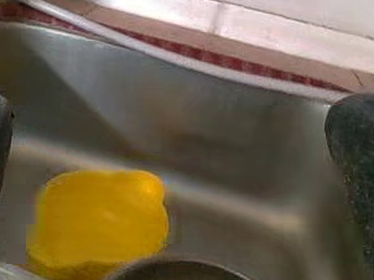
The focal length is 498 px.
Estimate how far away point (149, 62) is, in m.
0.46
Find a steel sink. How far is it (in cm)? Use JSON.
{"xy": [223, 123], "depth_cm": 46.3}
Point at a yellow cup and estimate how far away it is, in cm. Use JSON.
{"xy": [97, 222], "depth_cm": 38.3}
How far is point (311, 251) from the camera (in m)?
0.44
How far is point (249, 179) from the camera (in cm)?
47.6
